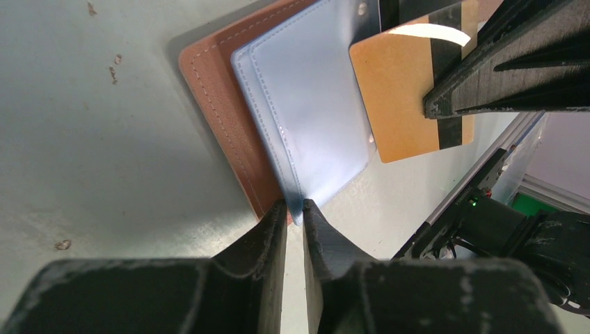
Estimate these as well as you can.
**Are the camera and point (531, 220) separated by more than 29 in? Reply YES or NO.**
NO

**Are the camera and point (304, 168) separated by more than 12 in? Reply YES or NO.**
NO

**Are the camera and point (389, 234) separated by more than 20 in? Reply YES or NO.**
NO

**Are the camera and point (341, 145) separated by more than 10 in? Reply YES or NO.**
NO

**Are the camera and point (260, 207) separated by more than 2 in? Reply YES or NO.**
YES

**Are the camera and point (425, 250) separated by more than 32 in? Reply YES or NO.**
NO

